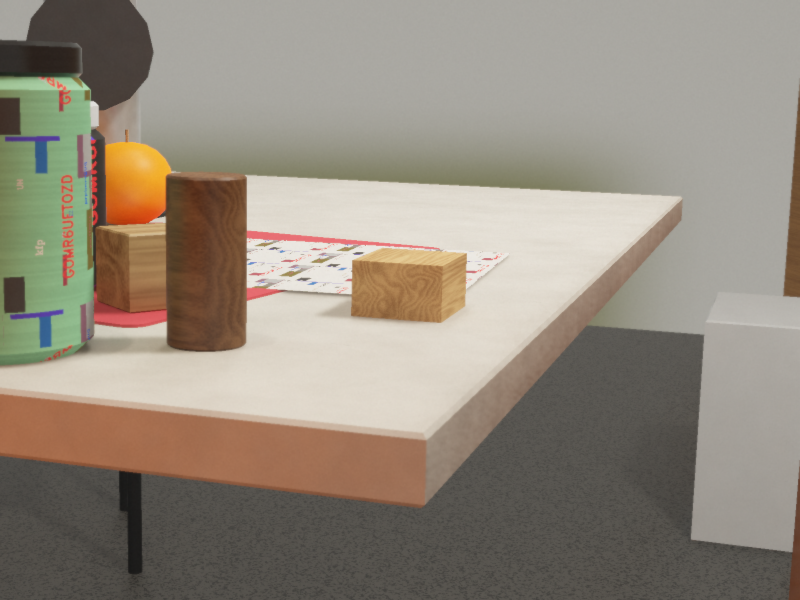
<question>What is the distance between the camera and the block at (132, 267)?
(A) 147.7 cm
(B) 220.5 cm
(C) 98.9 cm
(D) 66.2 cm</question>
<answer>D</answer>
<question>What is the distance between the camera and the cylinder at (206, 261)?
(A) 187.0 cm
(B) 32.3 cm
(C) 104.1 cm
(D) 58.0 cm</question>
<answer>D</answer>
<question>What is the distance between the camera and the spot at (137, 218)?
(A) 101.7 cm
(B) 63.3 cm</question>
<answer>A</answer>
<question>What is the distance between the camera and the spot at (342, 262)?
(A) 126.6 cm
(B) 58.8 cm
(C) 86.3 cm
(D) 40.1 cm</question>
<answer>C</answer>
